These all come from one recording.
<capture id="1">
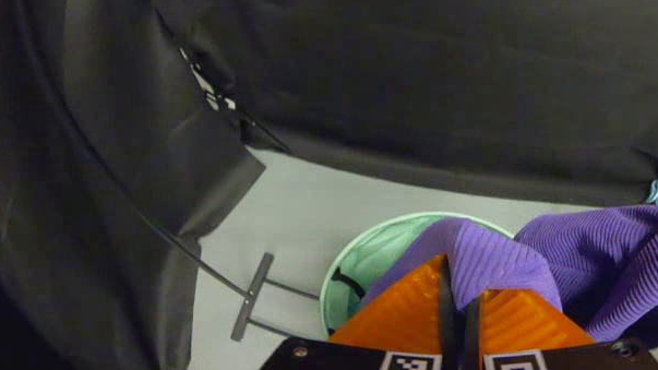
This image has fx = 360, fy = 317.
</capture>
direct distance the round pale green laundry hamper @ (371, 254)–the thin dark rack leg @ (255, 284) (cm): 44.2
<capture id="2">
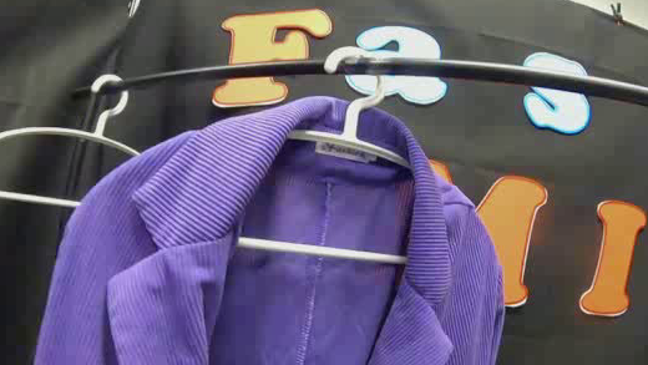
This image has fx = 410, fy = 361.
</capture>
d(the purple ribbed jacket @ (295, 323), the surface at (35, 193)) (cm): 70.3
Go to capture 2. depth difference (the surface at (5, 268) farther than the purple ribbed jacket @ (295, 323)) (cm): 27.8
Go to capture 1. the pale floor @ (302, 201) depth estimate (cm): 100.9
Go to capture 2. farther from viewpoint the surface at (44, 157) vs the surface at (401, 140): surface at (44, 157)
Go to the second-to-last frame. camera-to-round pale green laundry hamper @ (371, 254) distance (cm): 58.2
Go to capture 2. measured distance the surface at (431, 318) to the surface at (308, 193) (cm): 14.3
